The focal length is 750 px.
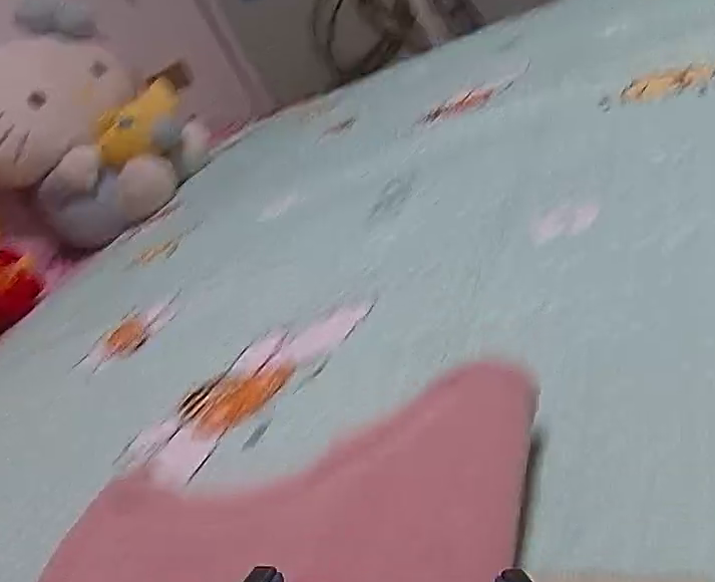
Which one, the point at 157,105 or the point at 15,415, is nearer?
the point at 15,415

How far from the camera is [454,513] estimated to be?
0.792ft

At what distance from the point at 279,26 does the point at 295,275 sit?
7.246 feet

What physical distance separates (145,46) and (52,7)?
83.4 cm

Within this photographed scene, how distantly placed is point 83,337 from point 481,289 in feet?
1.975

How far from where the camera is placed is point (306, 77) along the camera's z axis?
268.7 cm

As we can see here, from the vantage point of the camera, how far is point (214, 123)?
8.345ft

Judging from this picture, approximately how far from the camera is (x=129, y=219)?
148.6 cm

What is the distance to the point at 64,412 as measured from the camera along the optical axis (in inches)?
25.98

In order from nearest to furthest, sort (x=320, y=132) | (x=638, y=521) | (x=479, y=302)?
(x=638, y=521)
(x=479, y=302)
(x=320, y=132)

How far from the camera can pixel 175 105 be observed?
5.083 feet

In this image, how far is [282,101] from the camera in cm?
277.1

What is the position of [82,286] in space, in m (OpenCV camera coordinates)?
(-0.460, -0.018, 1.200)

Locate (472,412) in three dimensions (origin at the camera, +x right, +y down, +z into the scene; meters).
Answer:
(0.045, 0.047, 0.285)

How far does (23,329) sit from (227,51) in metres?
1.803

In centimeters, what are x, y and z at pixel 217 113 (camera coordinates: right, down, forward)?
(-49.6, -63.5, 258.0)

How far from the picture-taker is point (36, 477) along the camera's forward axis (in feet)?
1.824

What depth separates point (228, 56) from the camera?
8.910 feet

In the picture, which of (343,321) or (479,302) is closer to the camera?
(479,302)

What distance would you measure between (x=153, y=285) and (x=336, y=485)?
0.647m

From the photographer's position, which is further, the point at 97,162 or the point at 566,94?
the point at 97,162

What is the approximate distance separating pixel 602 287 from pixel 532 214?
14.2 centimetres

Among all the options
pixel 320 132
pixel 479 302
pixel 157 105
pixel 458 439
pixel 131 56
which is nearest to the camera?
pixel 458 439
